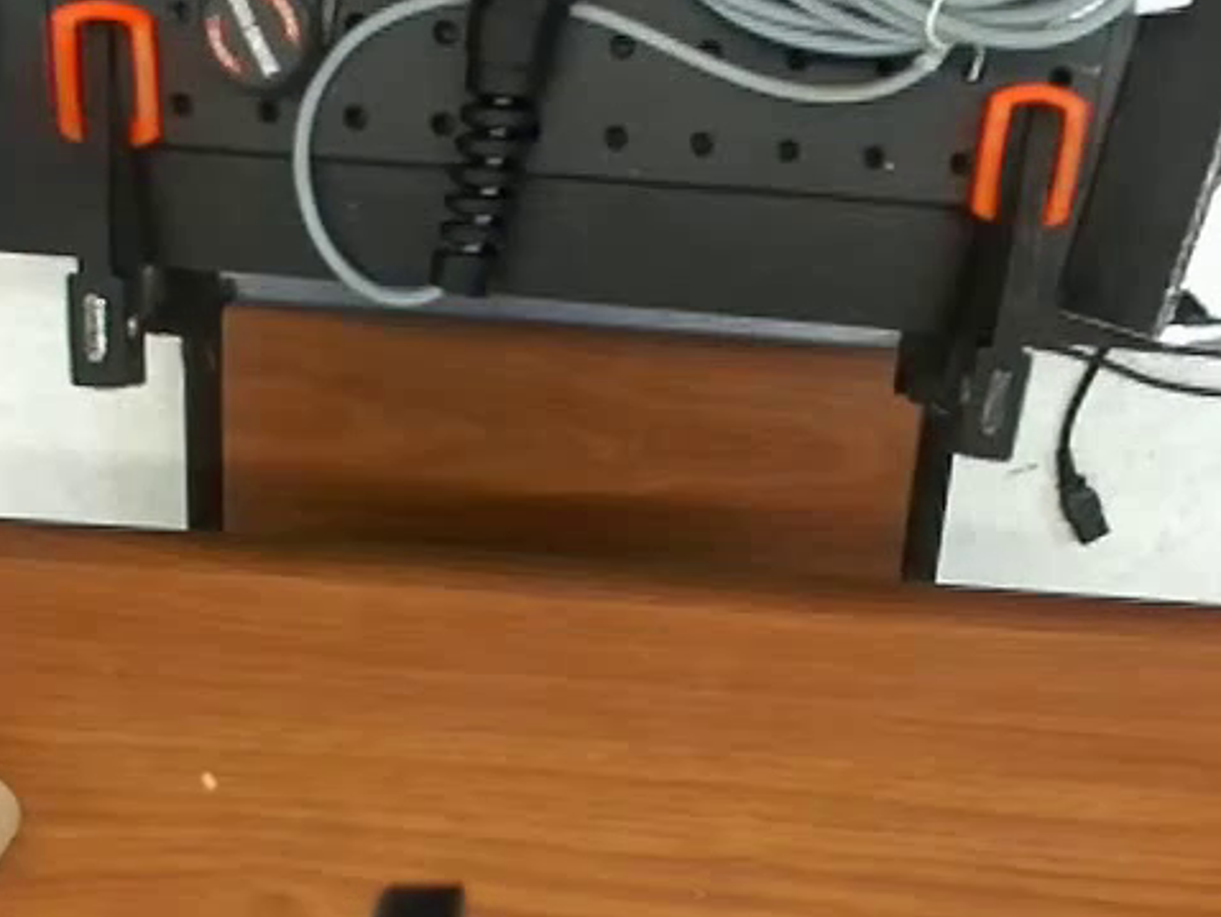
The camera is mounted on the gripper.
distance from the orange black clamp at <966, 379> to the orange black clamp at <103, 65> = 26.3 centimetres
